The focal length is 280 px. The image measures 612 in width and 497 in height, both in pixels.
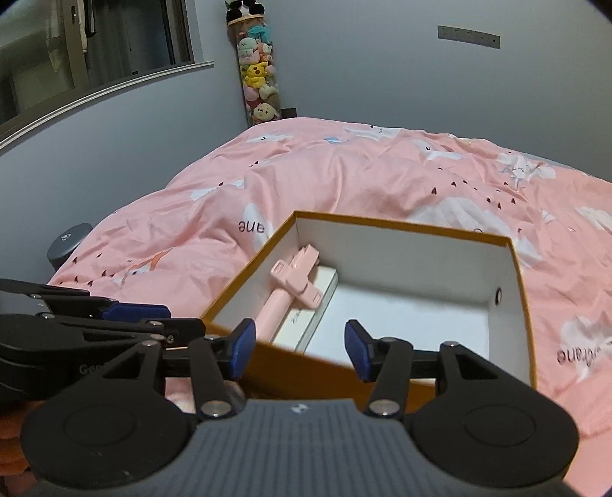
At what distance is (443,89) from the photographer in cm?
147.4

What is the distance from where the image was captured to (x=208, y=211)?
49.9 cm

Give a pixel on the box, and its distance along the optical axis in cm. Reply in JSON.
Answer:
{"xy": [517, 275], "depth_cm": 23.8}

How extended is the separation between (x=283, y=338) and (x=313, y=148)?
1.447ft

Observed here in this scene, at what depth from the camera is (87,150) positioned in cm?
98.8

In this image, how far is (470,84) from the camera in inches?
53.61

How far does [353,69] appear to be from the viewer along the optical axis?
1.646 meters

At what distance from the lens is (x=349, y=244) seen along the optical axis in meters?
0.391

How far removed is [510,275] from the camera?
0.863ft

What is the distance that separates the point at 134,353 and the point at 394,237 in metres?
0.331

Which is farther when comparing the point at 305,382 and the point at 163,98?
the point at 163,98

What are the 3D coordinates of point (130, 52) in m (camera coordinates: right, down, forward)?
(-1.674, -2.007, 1.855)

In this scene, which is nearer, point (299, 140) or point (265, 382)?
point (265, 382)

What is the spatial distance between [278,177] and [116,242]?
37.5 centimetres

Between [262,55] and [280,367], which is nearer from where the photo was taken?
[280,367]

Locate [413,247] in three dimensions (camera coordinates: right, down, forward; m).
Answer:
(0.144, -0.014, 0.350)

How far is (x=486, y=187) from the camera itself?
18.48 inches

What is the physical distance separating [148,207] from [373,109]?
173.5 centimetres
